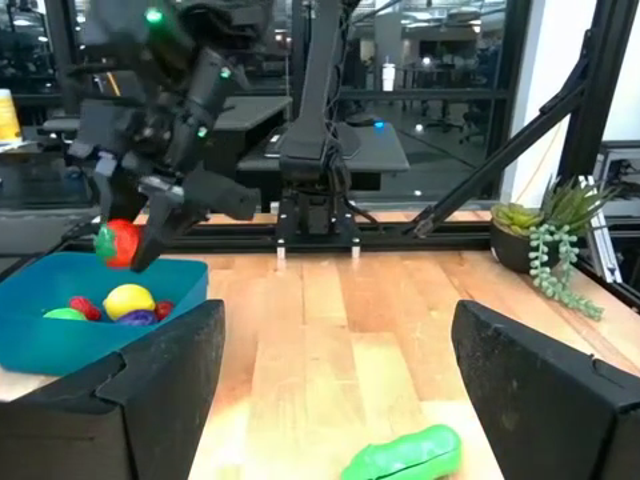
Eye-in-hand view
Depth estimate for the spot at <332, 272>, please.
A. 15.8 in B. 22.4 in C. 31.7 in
B
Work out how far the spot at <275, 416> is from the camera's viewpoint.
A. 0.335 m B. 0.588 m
A
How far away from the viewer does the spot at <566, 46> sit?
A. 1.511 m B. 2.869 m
B
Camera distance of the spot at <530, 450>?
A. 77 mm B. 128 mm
A
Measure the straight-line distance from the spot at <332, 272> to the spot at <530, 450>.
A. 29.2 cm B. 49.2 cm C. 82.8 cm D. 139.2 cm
B
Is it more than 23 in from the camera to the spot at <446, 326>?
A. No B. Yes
A
